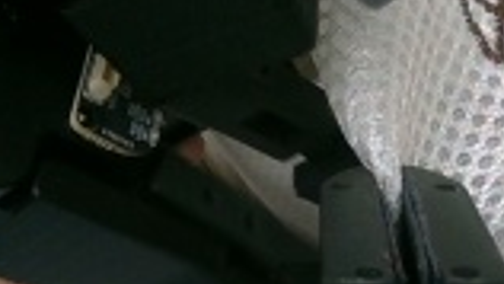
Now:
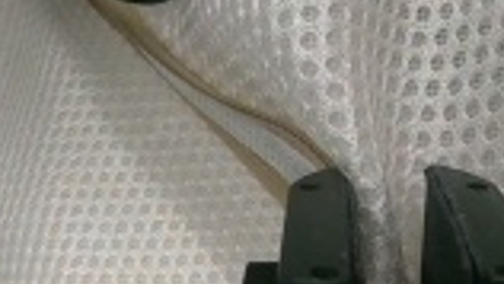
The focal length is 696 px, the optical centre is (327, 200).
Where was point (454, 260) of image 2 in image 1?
on the gripper
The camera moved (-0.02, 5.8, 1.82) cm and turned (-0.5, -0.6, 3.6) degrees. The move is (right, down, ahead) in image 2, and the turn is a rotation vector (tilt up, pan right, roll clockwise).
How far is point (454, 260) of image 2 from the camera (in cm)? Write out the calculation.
Same point in image 1: it moves with the camera, so can't triangulate
Depth by eye ≈ 8.1 cm
